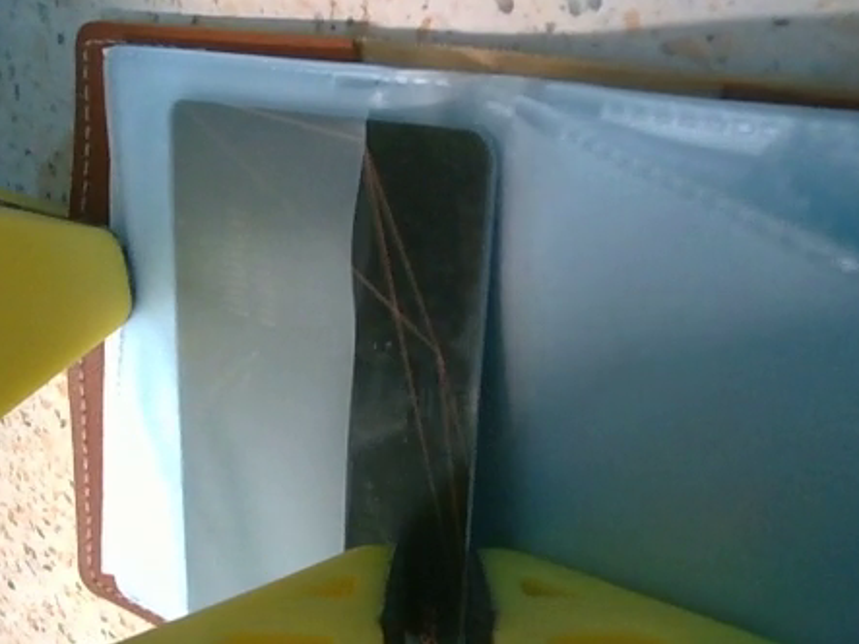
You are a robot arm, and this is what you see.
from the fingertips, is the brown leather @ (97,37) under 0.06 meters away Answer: nope
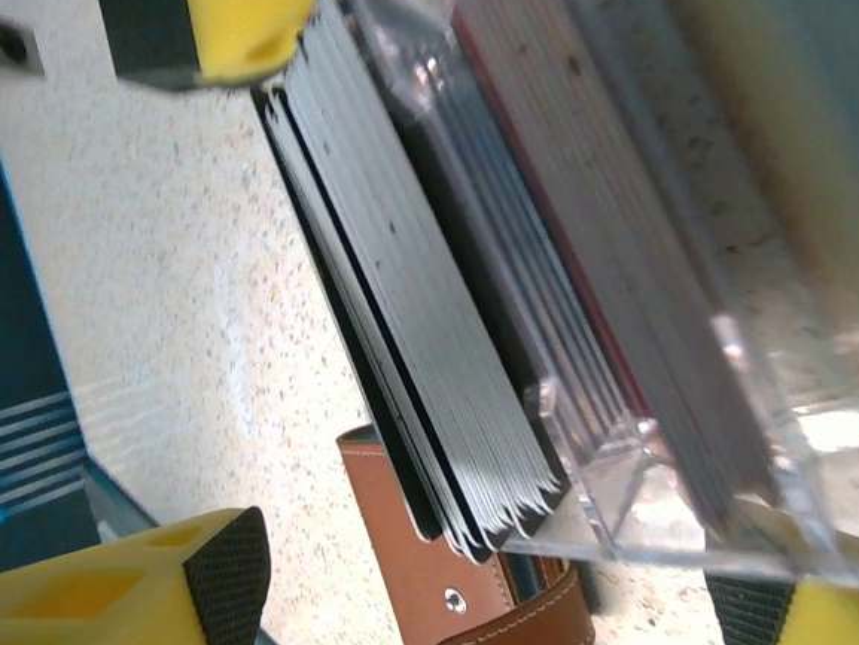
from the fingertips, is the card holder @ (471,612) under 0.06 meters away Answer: nope
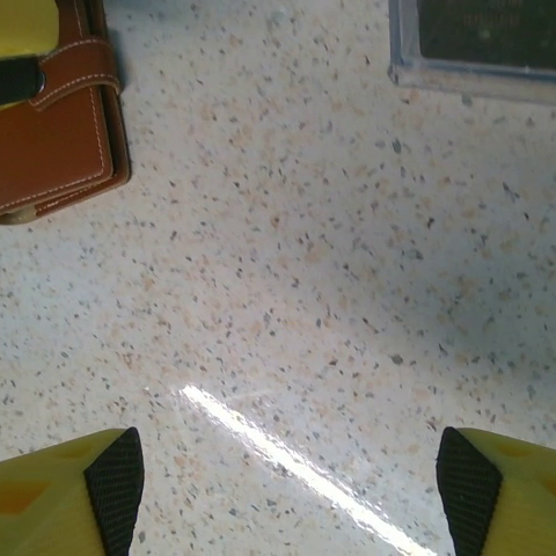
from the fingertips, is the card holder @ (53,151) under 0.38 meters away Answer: yep
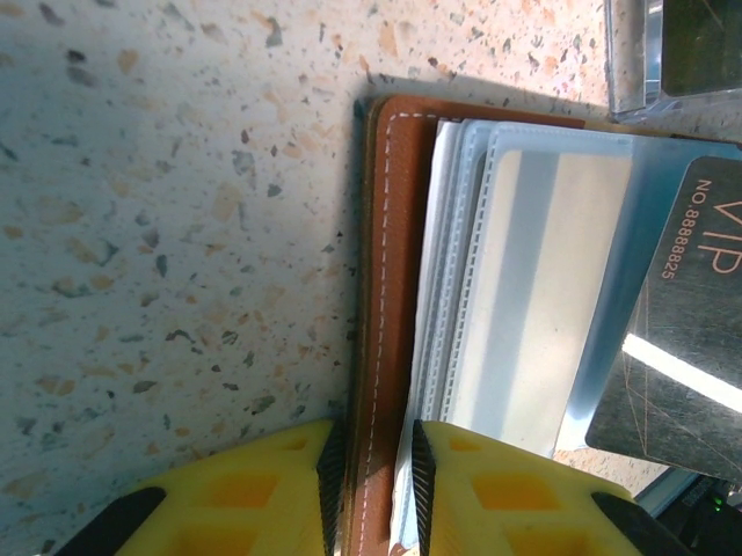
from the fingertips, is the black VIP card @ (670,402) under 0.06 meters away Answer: nope
